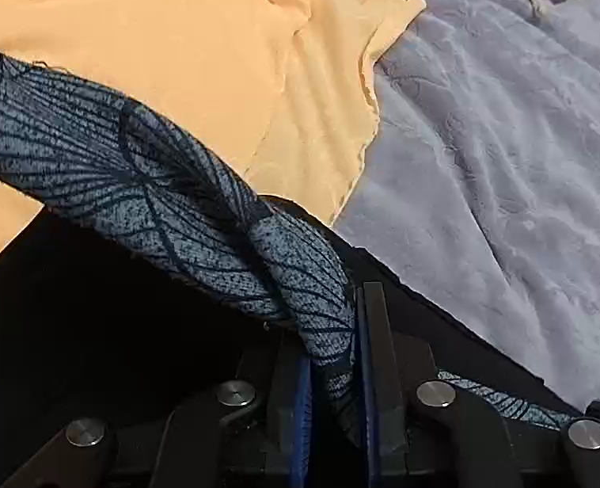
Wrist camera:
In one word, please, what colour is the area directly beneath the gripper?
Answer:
Black
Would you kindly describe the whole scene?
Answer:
A black gripper with blue-lined jaws is closed around a twisted blue-grey cloth with dark line patterns. Behind it lie a peach-orange fabric on the left and a greyish-lilac fabric on the right. A black area lies beneath the gripper.
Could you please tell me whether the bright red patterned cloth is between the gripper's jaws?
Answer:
Yes, but it's blue-grey, not red.
Which is closer: point (255, 472), point (566, 262)?
Answer:
point (255, 472)
